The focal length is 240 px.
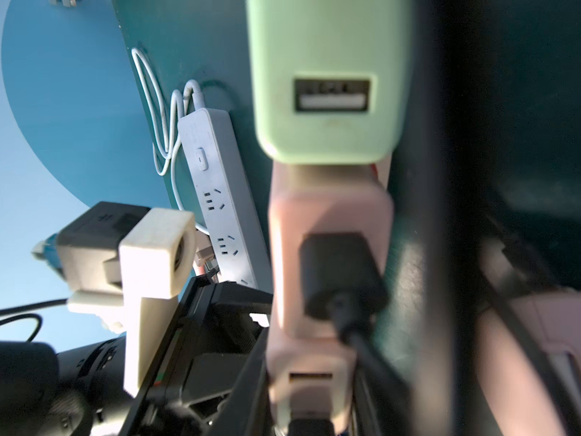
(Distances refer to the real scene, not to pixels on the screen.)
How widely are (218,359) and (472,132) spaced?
0.150m

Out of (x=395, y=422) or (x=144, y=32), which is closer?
(x=395, y=422)

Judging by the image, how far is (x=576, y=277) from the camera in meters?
0.072

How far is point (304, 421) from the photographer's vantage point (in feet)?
0.254

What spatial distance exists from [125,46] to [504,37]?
67.7 cm

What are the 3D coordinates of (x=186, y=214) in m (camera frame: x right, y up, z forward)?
(-0.051, 0.002, 0.123)

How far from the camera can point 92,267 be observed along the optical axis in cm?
10.8

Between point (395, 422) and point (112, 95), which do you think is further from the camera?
point (112, 95)

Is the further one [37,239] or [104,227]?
[37,239]

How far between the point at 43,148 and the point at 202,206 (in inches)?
20.11

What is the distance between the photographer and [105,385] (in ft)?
0.495

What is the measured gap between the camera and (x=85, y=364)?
0.161m

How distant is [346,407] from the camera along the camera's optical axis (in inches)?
2.92

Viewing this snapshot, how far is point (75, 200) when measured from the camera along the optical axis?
1.831 ft

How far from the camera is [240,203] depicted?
0.218m

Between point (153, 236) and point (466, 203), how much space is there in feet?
0.416

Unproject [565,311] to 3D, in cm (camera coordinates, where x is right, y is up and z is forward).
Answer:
(7.2, -2.3, 6.0)
